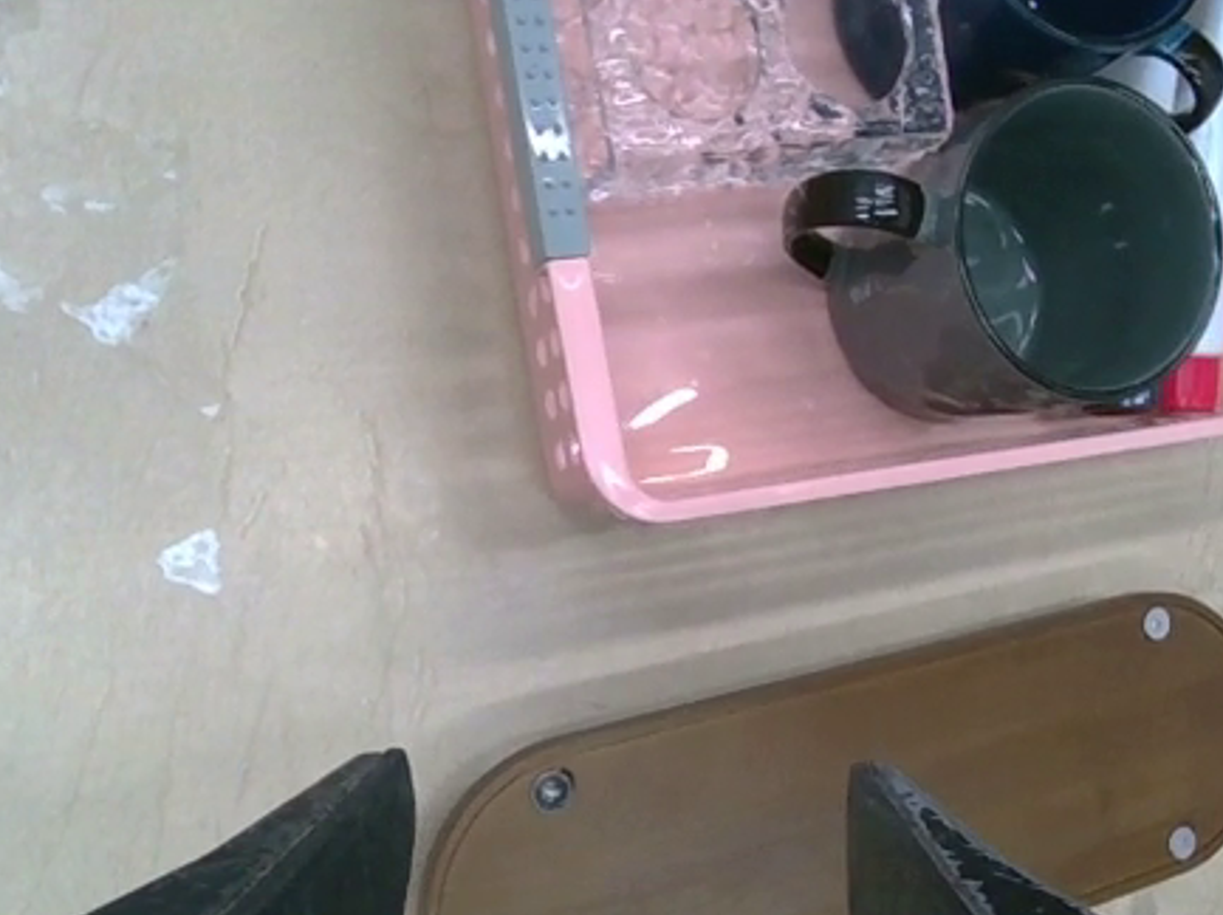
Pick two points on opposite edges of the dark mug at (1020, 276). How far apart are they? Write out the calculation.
Real size ≈ 11.6 cm
Opposite edges: (843, 349), (1214, 197)
Size in the image = √((1214 − 843)² + (349 − 197)²) = 401 px
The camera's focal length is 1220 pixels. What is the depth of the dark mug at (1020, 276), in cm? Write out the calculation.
Depth = focal length × real size / size in the image = 1220 × 11.6 / 401 = 35.3 cm
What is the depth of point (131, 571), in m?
0.327
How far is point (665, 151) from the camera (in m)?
0.303
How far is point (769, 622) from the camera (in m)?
0.399
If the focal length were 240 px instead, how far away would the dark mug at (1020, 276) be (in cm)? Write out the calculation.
Depth = focal length × real size / size in the image = 240 × 11.6 / 401 = 6.9 cm
